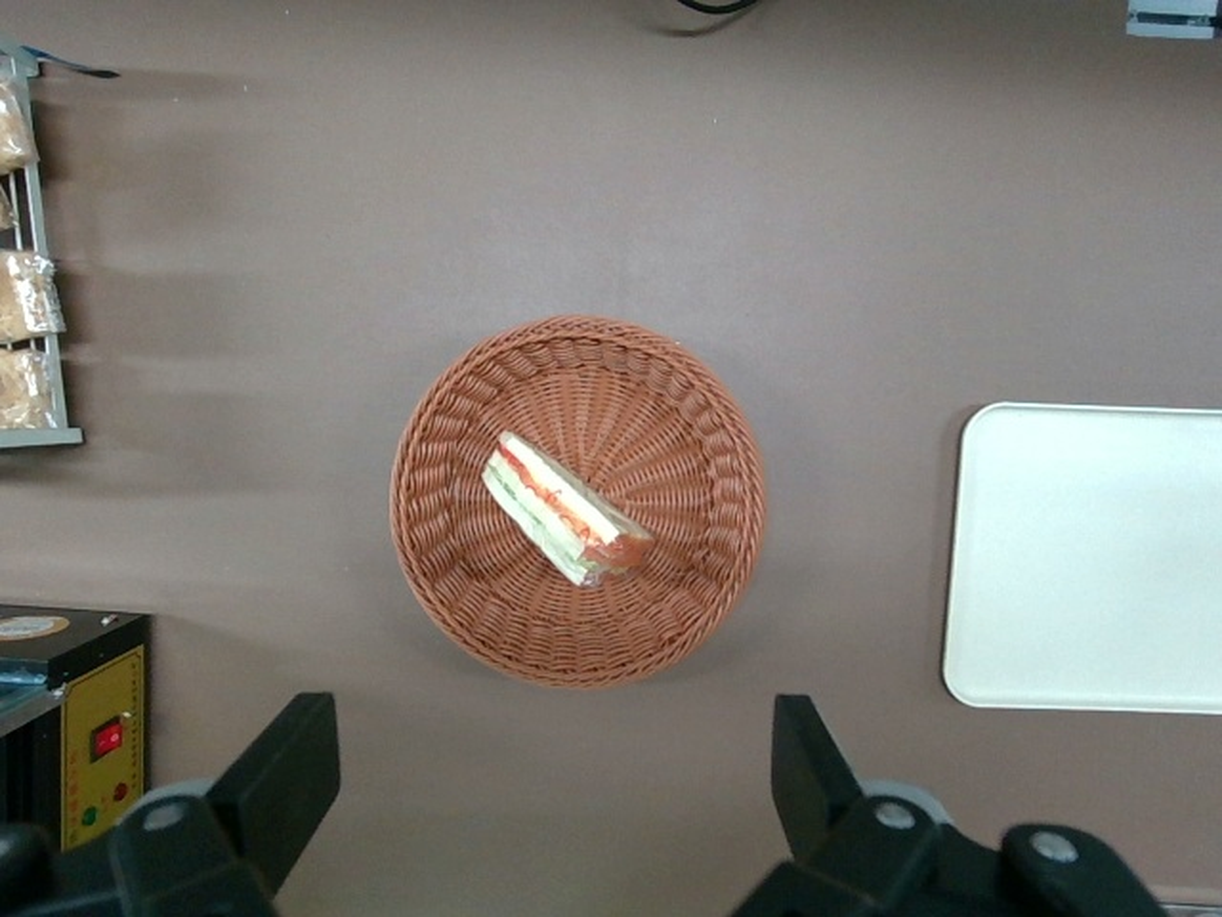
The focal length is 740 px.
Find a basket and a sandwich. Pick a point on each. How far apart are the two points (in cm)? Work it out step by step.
Basket: pixel (459, 411), depth ~ 59.8 cm
Sandwich: pixel (566, 512), depth ~ 52.7 cm
Gap across the image ~ 11.9 cm
Depth gap = 59.8 - 52.7 = 7.1 cm
Distance = sqrt(gap across the image**2 + depth gap**2) = sqrt(11.9**2 + 7.1**2) = 13.9 cm
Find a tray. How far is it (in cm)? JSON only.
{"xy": [1089, 554], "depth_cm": 63.8}
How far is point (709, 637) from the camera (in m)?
0.646
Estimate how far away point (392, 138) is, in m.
0.609
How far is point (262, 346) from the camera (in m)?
0.624
